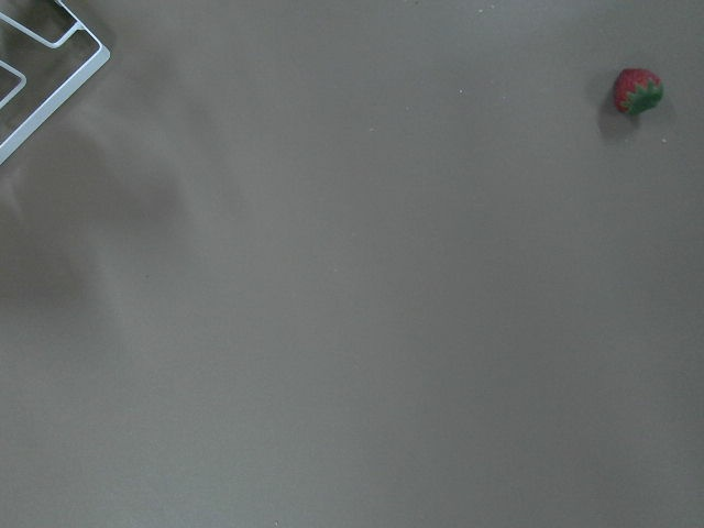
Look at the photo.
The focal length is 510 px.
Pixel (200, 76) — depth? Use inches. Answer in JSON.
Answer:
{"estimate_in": 15.1}
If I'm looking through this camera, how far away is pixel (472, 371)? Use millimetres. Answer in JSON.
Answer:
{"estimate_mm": 384}
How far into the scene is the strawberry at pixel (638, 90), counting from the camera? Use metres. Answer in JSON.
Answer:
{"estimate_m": 0.364}
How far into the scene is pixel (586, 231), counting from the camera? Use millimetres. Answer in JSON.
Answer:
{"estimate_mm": 388}
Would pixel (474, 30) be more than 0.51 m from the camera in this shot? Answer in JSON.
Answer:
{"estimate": false}
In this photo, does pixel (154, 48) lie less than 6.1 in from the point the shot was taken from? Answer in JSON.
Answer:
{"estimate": false}
